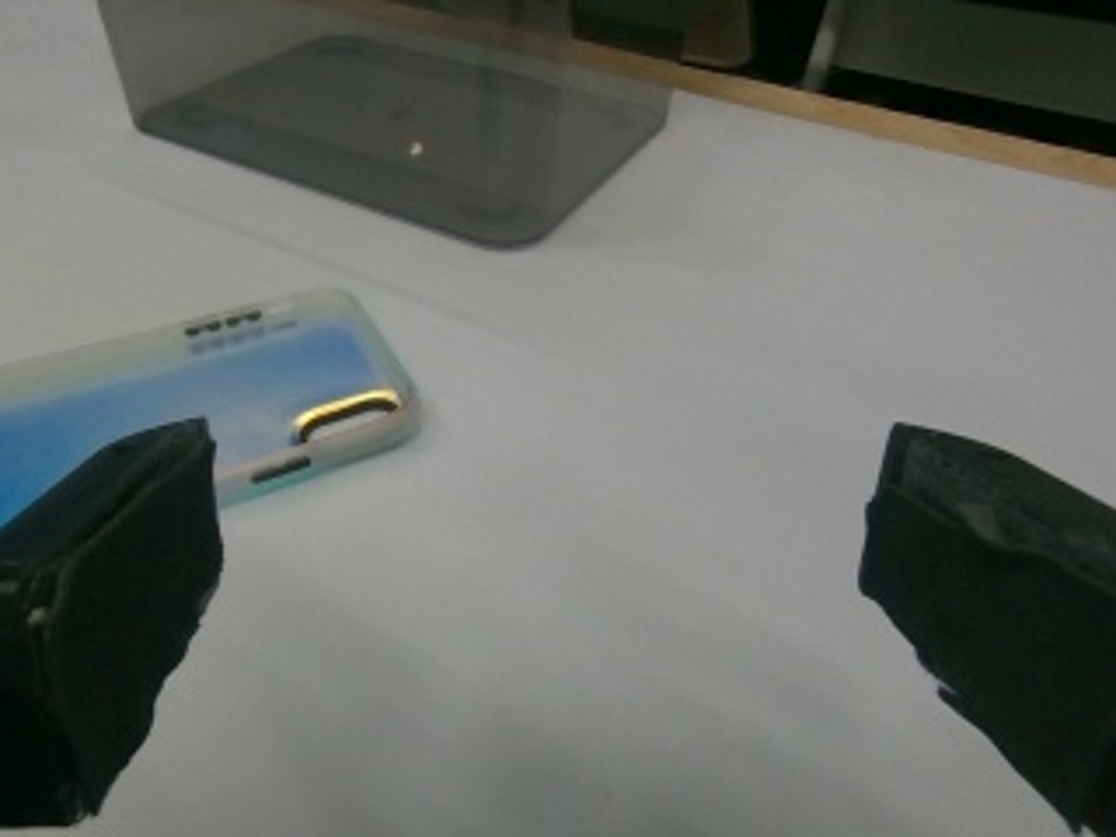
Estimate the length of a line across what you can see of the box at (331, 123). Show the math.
Actual size ~ 24.6 cm
Edge pixels: (137, 123), (660, 123)
Apparent size = 660 - 137 = 523 px
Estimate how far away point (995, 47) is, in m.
1.372
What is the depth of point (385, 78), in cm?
26.9
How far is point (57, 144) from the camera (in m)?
0.353
